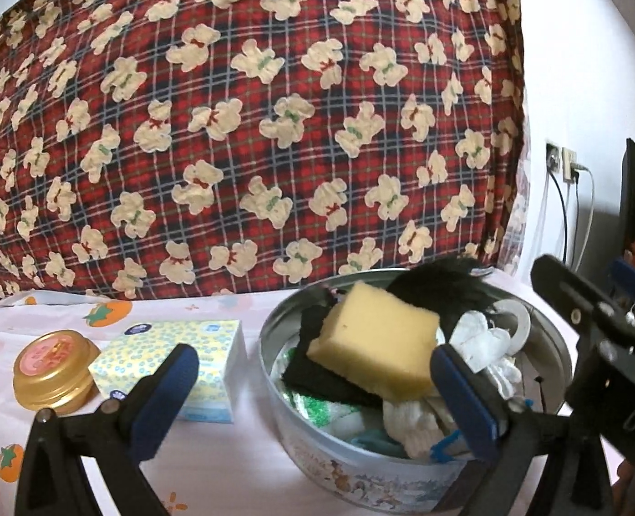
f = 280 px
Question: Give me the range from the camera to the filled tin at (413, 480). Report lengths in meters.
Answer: 0.094

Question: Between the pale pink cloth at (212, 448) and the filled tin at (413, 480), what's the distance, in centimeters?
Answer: 14.8

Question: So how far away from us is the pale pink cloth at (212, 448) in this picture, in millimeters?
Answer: 163

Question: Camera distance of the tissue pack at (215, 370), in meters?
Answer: 0.179

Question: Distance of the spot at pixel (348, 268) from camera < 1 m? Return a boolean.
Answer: True

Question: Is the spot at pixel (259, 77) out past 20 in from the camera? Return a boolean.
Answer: False

